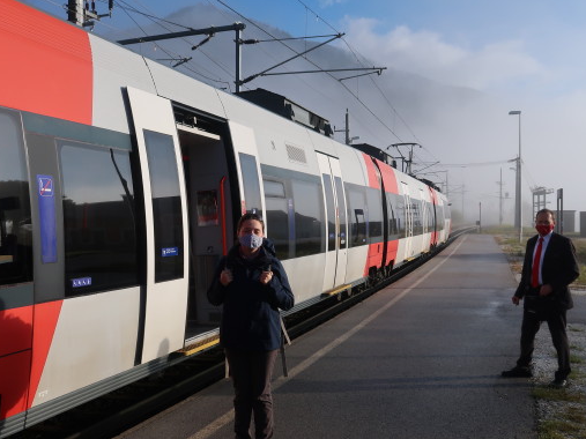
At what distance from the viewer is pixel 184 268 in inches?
207

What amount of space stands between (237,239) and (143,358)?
1.58 meters

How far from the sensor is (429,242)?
25925 mm

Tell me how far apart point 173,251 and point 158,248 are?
24 cm

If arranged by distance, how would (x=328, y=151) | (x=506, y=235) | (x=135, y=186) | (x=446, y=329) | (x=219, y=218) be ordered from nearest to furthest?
(x=135, y=186)
(x=219, y=218)
(x=446, y=329)
(x=328, y=151)
(x=506, y=235)

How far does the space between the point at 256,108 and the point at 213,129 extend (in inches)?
53.9

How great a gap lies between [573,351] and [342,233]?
4.56 metres

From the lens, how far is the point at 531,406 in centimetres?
531

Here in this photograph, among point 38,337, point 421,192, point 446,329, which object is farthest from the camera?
point 421,192

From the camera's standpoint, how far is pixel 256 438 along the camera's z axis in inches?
157

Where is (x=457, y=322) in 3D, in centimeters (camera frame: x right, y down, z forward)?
(282, 178, 971)

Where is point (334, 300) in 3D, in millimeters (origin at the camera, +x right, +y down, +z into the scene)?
(930, 1832, 12577)

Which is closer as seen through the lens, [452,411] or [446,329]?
[452,411]

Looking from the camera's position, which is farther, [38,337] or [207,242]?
[207,242]

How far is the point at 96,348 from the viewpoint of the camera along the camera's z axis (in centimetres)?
421

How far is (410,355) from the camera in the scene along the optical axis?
24.0 feet

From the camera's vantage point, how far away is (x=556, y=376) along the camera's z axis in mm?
5947

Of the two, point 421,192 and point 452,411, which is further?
point 421,192

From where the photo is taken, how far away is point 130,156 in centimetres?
470

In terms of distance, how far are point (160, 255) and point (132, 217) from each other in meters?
0.46

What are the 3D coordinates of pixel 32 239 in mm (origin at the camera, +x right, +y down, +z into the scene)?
(-1725, 133, 3632)

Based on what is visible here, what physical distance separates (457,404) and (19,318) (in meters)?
3.97

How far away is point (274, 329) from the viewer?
4.01 m
